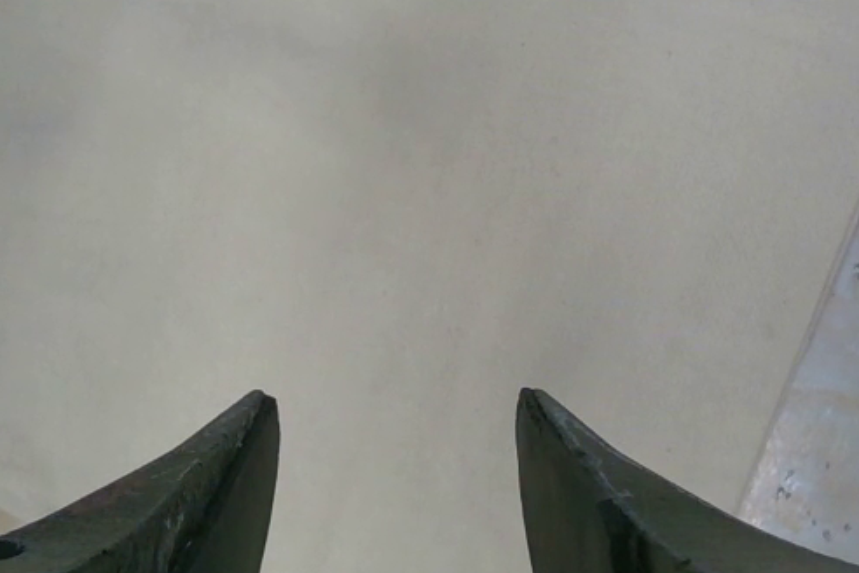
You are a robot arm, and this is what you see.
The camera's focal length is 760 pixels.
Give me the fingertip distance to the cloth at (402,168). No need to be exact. The fingertips are 0.17 metres from the cloth at (402,168).
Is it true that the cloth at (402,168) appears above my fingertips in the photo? Yes.
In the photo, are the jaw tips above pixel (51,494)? Yes.
